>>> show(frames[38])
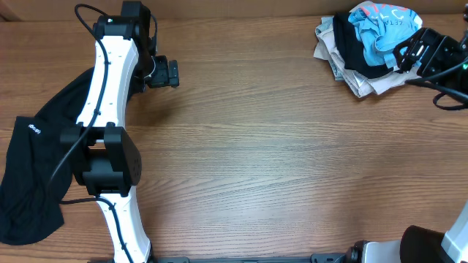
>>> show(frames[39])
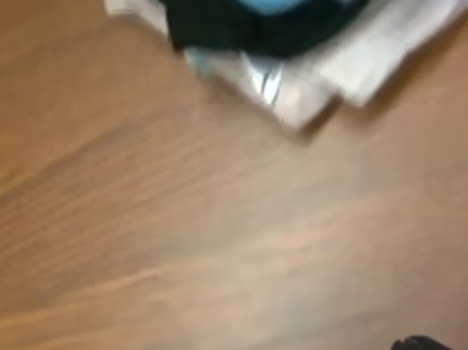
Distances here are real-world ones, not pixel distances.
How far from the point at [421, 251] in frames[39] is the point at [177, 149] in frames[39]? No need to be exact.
19 cm.
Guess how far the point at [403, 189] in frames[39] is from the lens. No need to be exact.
47 cm.
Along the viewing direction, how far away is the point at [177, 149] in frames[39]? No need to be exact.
50 cm.
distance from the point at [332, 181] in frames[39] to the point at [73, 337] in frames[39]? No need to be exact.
23 cm.
